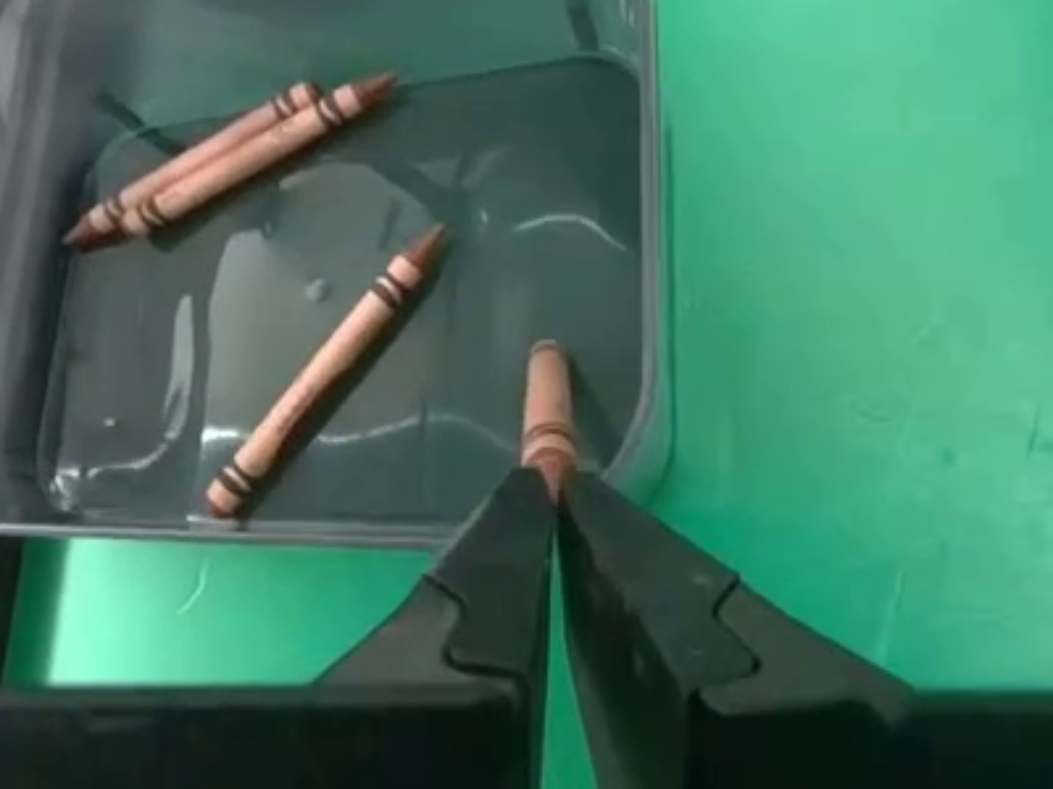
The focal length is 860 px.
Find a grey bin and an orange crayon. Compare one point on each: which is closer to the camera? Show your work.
Grey bin: at (69, 380), depth ≈ 24.8 cm
Orange crayon: at (235, 485), depth ≈ 21.1 cm
Compare the depths: 21.1 < 24.8
Answer: orange crayon
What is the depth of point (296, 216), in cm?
23.7
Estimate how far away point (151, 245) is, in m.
0.251
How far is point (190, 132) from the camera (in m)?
0.253
